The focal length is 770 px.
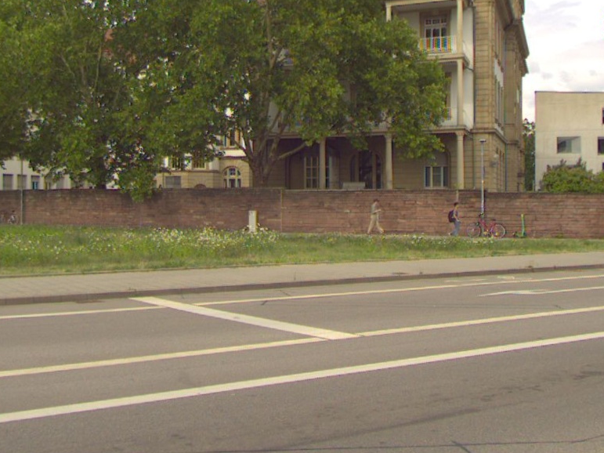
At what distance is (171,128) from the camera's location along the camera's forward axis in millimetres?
38163

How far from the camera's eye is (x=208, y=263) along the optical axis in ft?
61.0

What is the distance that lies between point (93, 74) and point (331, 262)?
31.2 m

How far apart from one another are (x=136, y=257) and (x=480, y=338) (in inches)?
450

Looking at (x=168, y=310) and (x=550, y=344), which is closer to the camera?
(x=550, y=344)

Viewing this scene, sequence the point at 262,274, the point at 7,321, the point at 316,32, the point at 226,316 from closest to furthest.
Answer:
the point at 7,321
the point at 226,316
the point at 262,274
the point at 316,32

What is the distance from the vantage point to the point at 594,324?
10.6m

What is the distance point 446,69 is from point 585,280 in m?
36.9

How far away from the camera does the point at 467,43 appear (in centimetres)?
5165

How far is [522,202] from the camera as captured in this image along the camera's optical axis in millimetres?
39405

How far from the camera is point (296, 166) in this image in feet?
183

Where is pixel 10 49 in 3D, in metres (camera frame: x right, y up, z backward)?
(-15.67, 9.11, -39.83)

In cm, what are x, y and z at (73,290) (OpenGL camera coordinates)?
(-426, -115, -1403)

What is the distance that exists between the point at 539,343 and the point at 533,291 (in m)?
6.06

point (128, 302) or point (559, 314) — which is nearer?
point (559, 314)

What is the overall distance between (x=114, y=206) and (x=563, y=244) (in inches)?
1081

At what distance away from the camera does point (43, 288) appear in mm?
13769

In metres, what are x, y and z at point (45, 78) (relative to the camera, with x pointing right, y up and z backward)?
(-16.46, 9.05, -47.67)

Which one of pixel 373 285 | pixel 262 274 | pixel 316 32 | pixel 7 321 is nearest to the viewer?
pixel 7 321

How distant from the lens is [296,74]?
122 feet

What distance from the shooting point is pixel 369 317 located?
441 inches

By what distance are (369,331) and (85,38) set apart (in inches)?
1695

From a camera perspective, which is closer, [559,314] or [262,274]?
[559,314]
